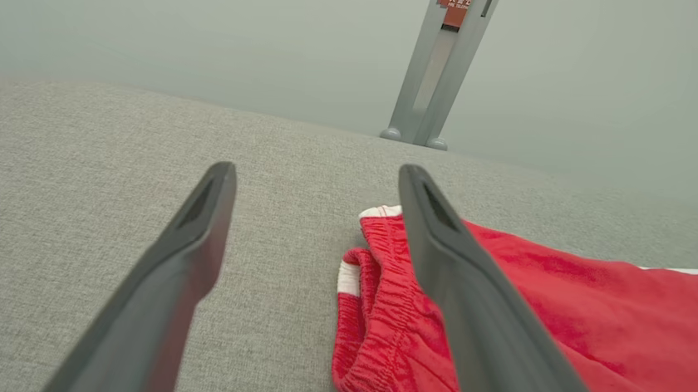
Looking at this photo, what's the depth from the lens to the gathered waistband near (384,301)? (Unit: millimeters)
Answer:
It's 203 millimeters away.
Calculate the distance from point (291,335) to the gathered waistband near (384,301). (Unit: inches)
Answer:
About 2.3 inches.
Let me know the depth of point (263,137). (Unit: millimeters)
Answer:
Close to 374 millimeters.
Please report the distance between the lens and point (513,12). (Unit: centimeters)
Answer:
Its depth is about 62.7 centimeters.
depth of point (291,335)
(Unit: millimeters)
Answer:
223 millimeters, roughly.
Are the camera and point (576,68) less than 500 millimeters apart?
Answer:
No
